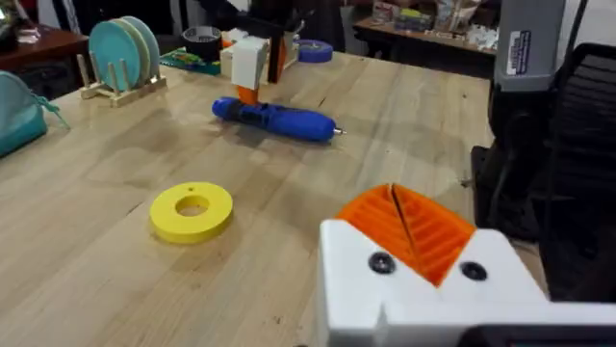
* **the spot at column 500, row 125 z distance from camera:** 16 inches
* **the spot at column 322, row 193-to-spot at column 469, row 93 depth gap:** 13 inches
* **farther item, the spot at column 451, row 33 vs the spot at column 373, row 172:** the spot at column 451, row 33
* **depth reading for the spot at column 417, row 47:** 84 inches
